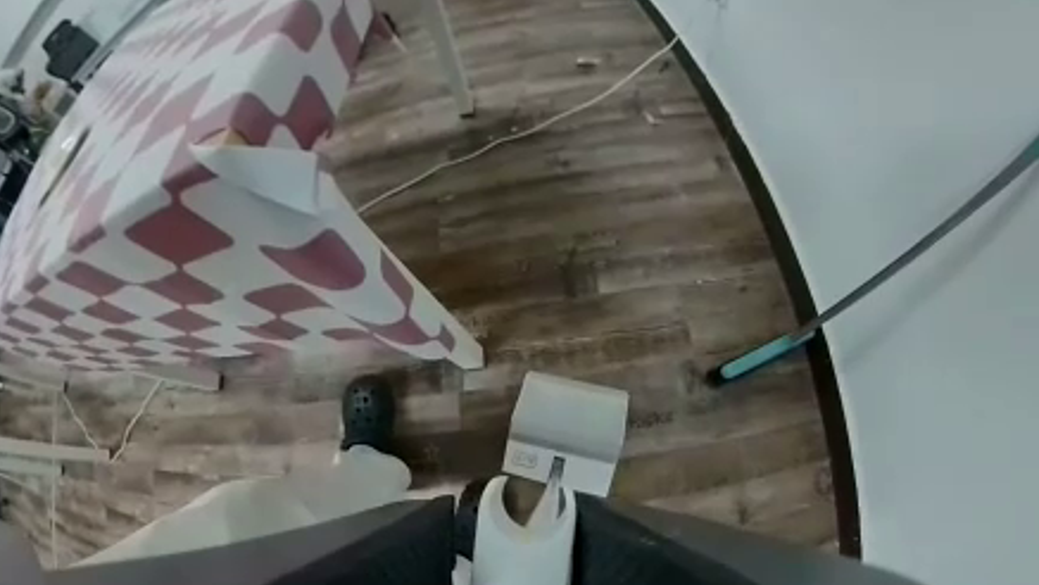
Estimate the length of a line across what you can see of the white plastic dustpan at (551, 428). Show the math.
Actual span ≈ 23.3 cm
Edges: (513, 419), (621, 446)
Span in the image = √((621 - 513)² + (446 - 419)²) = 111 px
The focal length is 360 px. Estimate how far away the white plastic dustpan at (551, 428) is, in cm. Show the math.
Distance from the camera = focal length · actual span / span in the image = 360 · 23.3 / 111 = 75.6 cm
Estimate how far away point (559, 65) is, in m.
1.162
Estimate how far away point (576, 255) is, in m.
0.919
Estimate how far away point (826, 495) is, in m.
0.631
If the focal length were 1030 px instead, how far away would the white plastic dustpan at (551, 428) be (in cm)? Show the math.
Distance from the camera = focal length · actual span / span in the image = 1030 · 23.3 / 111 = 216.2 cm
